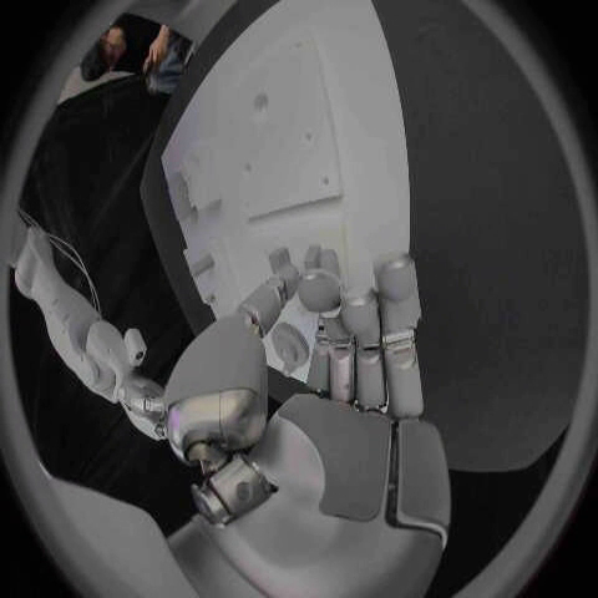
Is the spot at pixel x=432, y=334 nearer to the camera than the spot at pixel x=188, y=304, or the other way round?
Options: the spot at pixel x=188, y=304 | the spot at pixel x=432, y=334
the spot at pixel x=432, y=334
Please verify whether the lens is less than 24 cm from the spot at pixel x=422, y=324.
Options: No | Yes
Yes
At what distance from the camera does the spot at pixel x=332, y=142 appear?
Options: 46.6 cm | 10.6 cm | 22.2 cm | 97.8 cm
10.6 cm
